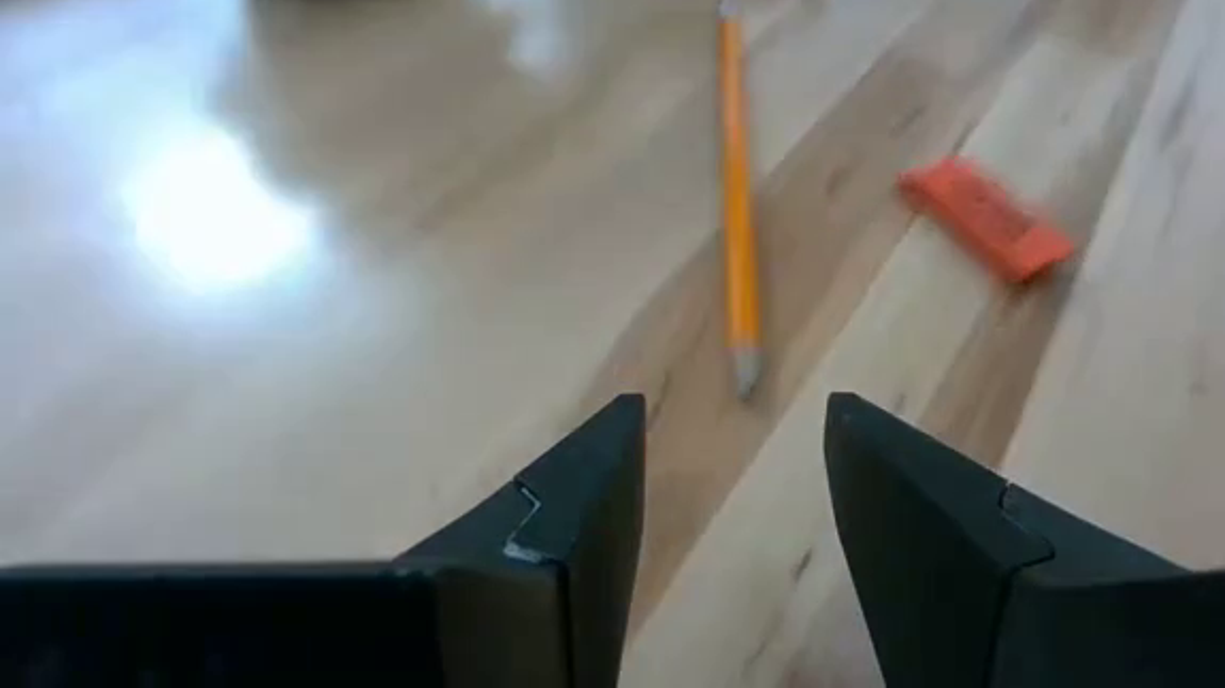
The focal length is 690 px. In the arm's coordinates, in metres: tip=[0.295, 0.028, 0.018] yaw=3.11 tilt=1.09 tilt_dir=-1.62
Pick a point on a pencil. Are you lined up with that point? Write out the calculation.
Pencil: at (736, 177)
Spot straight below the gripper: (732, 537)
Gap right in the picture ~ 0.006 m
Gap up in the picture ~ 0.107 m
Picture right, in the arm's axes = (cos(yaw), sin(yaw)) = (cos(3.11), sin(3.11)) = (-1.000, 0.032)
Picture up, in the arm's axes = (-sin(yaw), cos(yaw)) = (-0.032, -1.000)
Move = gap right * picture right + gap up * picture up = 0.006 * (-1.000, 0.032) + 0.107 * (-0.032, -1.000) = (-0.009, -0.107) m
Goal = tip + move = (0.295, 0.028) + (-0.009, -0.107) = (0.286, -0.079) m
Length of the move = sqrt((-0.009)**2 + (-0.107)**2) = 0.107 m
Lined up (within 0.02 m)? 0.107 >= 0.02, so no
